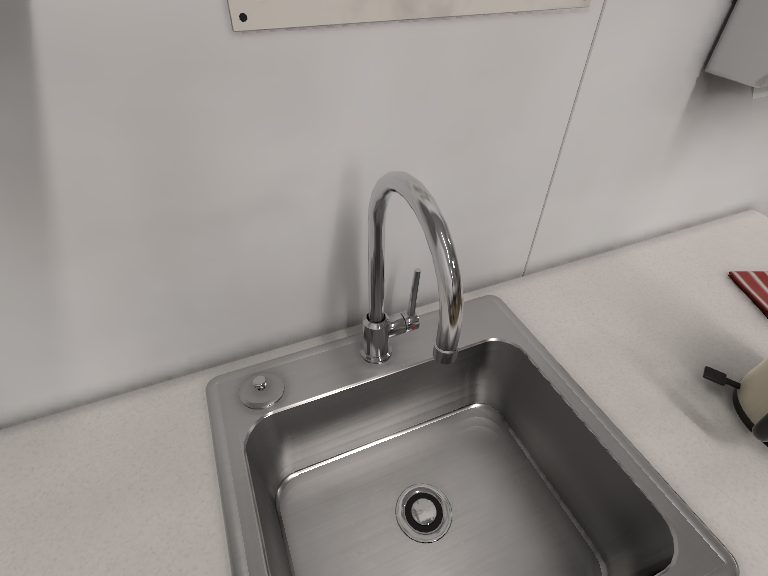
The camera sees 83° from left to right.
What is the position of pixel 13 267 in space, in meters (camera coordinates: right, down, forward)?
(-0.413, -0.023, 0.485)

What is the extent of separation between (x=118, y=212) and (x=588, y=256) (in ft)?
2.827

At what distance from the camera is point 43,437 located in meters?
0.603

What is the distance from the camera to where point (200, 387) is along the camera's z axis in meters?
0.669

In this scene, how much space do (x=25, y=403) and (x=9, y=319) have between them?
156mm

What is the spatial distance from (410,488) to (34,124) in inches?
27.27

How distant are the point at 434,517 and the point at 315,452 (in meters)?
0.219

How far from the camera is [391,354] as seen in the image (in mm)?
718

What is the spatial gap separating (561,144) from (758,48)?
297 mm

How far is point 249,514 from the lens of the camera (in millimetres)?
530

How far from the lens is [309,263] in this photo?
25.44 inches

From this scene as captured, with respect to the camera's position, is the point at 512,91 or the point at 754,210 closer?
the point at 512,91

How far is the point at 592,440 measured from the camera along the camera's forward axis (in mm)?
624

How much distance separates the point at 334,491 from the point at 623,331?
0.572 meters

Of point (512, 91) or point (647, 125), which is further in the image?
point (647, 125)

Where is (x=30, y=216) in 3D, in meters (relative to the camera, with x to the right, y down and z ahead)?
(-0.374, -0.076, 0.460)

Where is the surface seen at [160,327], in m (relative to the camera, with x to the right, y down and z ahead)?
(-0.315, 0.056, 0.612)

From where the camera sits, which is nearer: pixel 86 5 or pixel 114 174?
pixel 86 5

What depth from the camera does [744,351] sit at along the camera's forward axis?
2.430ft

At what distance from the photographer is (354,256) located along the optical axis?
672 millimetres

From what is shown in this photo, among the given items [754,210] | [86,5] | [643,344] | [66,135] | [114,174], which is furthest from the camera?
[754,210]

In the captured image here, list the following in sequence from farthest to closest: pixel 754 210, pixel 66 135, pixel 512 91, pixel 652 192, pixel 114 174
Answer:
pixel 754 210, pixel 652 192, pixel 512 91, pixel 114 174, pixel 66 135

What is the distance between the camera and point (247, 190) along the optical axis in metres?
0.537
